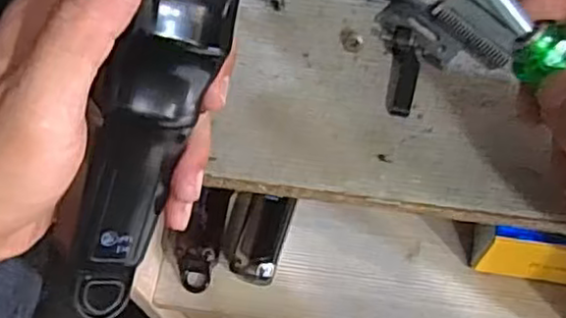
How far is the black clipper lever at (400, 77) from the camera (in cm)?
31.6
